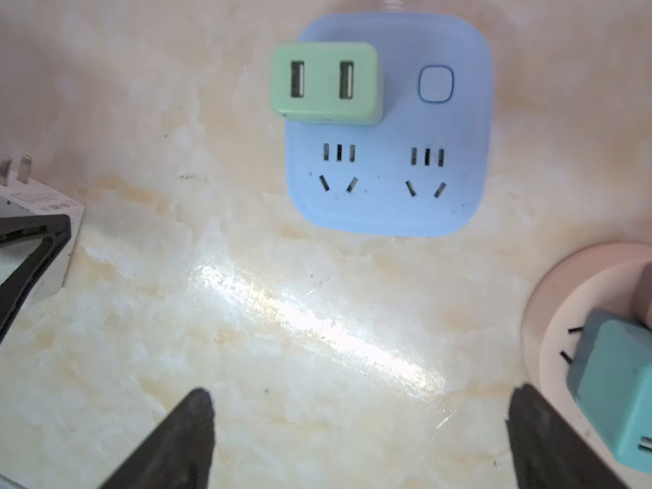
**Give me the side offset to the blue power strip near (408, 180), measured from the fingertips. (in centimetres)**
Right 2.6cm.

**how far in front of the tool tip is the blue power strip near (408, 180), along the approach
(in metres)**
0.107m.

